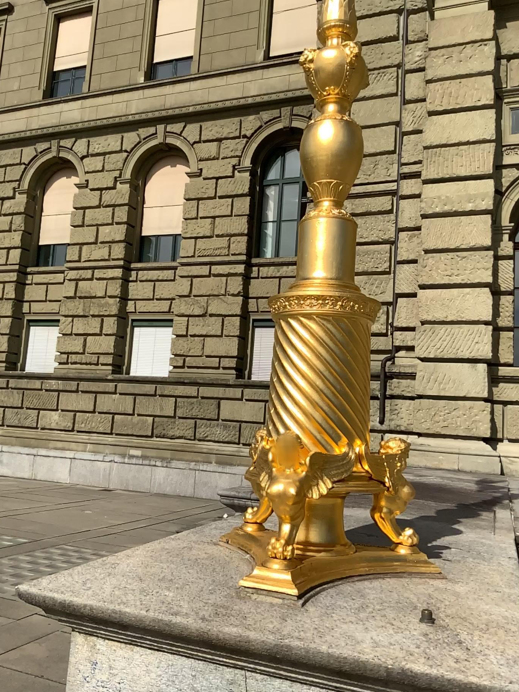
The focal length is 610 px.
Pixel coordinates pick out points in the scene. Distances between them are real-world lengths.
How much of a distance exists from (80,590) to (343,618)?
2.57 feet

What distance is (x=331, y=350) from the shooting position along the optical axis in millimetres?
2167

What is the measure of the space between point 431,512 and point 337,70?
2266 millimetres

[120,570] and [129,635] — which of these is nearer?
[129,635]

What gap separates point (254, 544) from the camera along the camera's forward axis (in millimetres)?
2299

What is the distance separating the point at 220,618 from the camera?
1662 millimetres

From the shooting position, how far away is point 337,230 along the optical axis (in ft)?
7.25

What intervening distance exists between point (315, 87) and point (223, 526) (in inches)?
74.2

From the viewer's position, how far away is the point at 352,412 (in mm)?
2172

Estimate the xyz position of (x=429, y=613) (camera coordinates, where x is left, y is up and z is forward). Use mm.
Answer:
(-482, -758, 1742)

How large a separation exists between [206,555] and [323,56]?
1.98 meters

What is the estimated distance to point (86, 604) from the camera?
176 centimetres

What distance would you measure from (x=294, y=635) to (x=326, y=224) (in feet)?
4.45

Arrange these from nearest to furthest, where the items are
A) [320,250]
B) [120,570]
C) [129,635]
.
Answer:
[129,635] → [120,570] → [320,250]

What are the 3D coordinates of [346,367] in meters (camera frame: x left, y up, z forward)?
(-0.31, -0.08, 2.18)

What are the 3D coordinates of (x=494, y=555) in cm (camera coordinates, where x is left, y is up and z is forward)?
(-97, -86, 252)

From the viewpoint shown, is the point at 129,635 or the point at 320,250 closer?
the point at 129,635

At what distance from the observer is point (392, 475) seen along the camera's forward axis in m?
2.30

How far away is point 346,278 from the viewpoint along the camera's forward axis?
2.24 meters

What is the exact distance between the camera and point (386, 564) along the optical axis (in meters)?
2.13

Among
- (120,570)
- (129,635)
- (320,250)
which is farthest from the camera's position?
(320,250)

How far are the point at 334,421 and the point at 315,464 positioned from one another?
195mm
